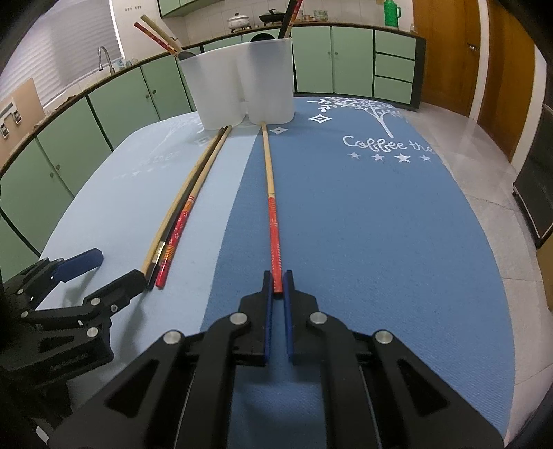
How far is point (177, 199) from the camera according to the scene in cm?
18.7

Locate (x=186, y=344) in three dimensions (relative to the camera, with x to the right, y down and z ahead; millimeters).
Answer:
(-32, 42, 62)

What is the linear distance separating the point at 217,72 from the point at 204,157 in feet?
0.39

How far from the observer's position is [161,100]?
132.5cm

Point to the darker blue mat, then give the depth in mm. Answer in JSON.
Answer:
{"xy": [380, 225], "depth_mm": 145}

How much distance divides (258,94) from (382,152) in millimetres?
170

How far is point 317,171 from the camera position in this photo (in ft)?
0.63

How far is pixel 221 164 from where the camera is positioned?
0.22 metres

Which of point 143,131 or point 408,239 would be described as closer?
point 408,239

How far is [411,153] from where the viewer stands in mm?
198

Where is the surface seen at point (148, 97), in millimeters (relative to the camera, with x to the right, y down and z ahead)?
(-993, -991, 1182)

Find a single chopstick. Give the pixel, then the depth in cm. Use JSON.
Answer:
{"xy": [271, 207], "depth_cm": 16.3}

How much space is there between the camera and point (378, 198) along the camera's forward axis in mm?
162

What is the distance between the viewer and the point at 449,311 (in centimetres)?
9.4

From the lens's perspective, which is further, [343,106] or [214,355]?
[343,106]

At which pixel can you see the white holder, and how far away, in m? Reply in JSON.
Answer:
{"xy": [242, 86], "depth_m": 0.236}

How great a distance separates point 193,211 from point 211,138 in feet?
0.47

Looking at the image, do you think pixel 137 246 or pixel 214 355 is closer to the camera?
pixel 214 355

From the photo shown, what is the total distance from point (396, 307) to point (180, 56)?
34.7 centimetres

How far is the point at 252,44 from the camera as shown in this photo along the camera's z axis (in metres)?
0.18
